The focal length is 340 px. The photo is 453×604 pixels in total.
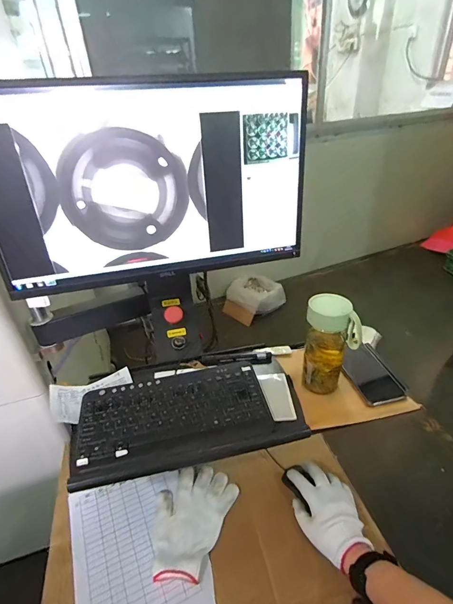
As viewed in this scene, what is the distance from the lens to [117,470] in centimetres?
50.7

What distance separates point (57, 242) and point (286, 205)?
1.371 feet

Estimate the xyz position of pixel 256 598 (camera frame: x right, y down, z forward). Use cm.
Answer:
(4.7, 45.5, 52.7)

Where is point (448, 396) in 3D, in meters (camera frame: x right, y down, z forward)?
(1.139, 0.482, 1.748)

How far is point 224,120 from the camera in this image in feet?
1.826

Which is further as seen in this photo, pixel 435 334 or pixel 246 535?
pixel 435 334

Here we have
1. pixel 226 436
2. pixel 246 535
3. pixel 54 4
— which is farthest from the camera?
pixel 54 4

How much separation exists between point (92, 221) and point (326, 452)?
2.110 feet

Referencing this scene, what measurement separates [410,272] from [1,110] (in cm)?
237.4

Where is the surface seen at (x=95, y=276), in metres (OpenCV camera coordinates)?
(-0.244, -0.049, 0.630)

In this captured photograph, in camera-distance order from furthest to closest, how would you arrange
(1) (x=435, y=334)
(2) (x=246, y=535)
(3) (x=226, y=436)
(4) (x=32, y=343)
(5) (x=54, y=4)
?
(1) (x=435, y=334), (5) (x=54, y=4), (4) (x=32, y=343), (2) (x=246, y=535), (3) (x=226, y=436)

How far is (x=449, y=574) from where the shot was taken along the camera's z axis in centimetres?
130.4

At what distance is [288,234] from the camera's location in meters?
0.680

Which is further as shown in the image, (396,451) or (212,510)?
(396,451)

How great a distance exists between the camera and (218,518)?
61.8 centimetres

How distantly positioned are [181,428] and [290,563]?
287 mm

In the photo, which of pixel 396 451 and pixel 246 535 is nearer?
pixel 246 535

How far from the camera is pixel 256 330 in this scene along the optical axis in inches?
84.94

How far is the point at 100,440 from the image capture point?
1.772 feet

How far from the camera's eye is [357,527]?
0.570m

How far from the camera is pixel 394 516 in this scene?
146.3cm

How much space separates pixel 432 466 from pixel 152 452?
137.6cm

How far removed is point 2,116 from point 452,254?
2507 millimetres
